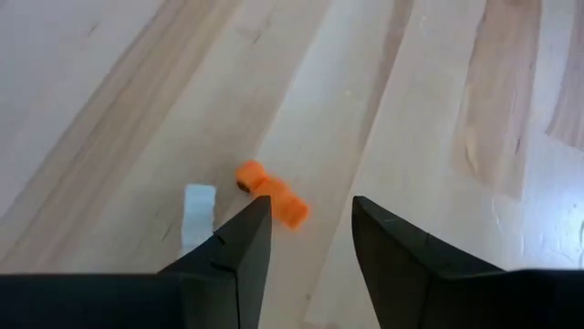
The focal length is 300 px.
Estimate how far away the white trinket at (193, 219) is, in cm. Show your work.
Physical size ≈ 1.1 cm
Endpoints: (182, 219), (214, 221)
Size in pixels = √((214 - 182)² + (221 - 219)²) = 32 px
Depth = focal length · physical size / size in pixels = 300 · 1.1 / 32 = 10.3 cm
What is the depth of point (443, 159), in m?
0.15
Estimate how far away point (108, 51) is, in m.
0.14
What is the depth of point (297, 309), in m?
0.12
